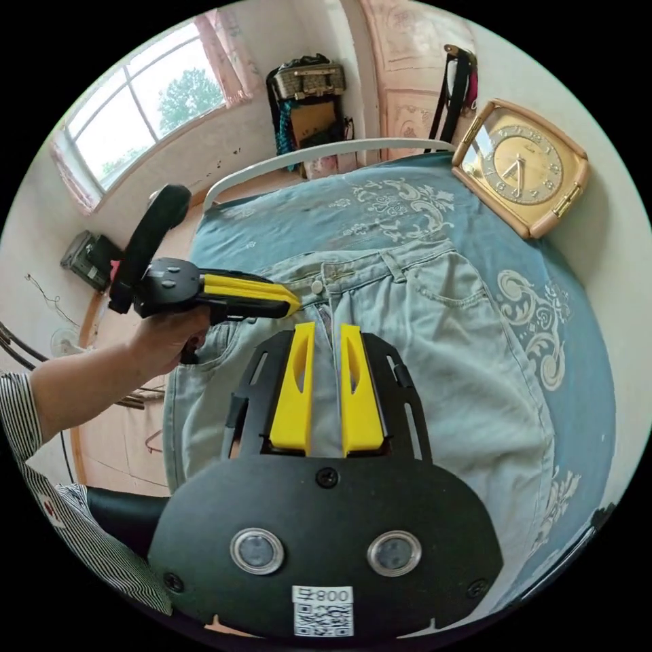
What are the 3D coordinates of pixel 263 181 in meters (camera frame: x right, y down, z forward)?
(-0.761, -1.736, 1.728)

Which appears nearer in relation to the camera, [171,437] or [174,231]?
[171,437]

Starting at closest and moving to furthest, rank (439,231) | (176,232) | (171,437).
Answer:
1. (171,437)
2. (439,231)
3. (176,232)

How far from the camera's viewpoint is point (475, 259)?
1.013ft

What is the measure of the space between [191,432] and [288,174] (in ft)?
8.009

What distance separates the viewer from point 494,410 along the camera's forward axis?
0.683 ft

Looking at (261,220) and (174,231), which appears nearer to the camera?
(261,220)

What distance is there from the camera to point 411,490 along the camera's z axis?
0.135 ft

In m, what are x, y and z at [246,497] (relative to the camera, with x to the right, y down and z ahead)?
(-0.023, 0.045, 0.038)

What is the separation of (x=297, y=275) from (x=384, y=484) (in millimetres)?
312

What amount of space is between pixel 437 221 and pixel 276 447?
19.70 inches

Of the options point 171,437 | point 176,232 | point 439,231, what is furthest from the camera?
point 176,232

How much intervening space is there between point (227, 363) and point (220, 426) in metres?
0.095

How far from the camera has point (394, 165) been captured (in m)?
0.481

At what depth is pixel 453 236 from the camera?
13.30 inches

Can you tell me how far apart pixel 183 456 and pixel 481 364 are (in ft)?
1.615

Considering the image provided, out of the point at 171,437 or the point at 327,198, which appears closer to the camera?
the point at 171,437

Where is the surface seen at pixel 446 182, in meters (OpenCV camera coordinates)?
(0.367, -0.473, 0.423)

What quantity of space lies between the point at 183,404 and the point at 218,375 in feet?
0.282

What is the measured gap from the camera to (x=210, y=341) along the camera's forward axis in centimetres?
28.6

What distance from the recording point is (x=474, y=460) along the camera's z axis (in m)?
0.188

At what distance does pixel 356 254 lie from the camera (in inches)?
12.48

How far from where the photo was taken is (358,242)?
358mm
